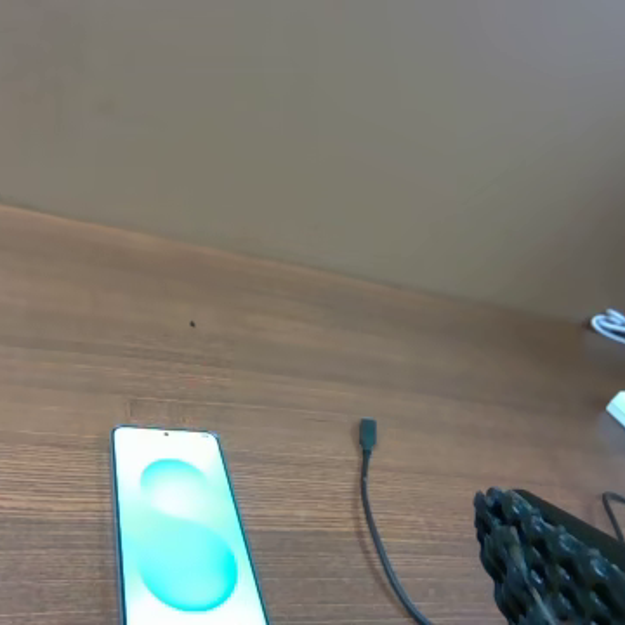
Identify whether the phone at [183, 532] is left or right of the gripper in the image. left
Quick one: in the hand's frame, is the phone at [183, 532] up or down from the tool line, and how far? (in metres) down by 0.162
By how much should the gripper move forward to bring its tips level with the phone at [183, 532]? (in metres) 0.145
